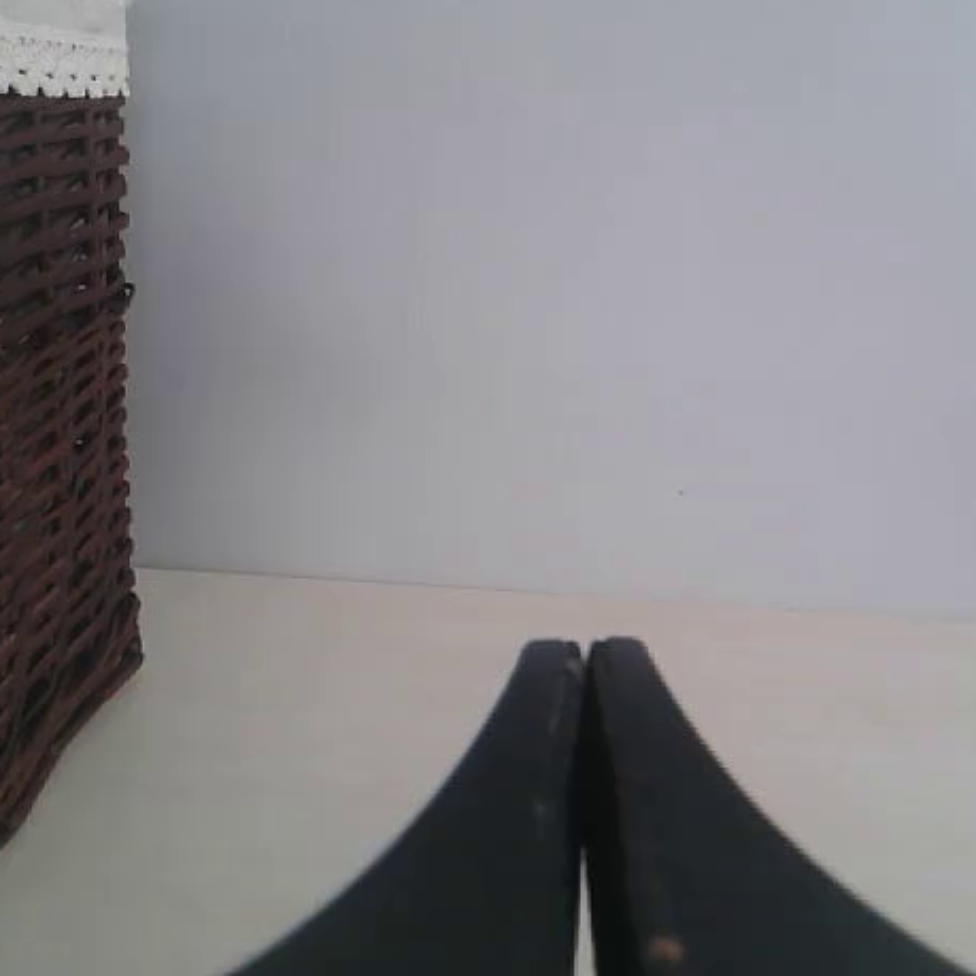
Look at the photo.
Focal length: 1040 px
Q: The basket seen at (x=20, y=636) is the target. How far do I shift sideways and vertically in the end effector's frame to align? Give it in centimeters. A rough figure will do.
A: left: 23 cm / down: 16 cm
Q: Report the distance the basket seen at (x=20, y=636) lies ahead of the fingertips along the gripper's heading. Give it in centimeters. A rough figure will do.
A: around 28 cm
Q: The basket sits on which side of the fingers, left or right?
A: left
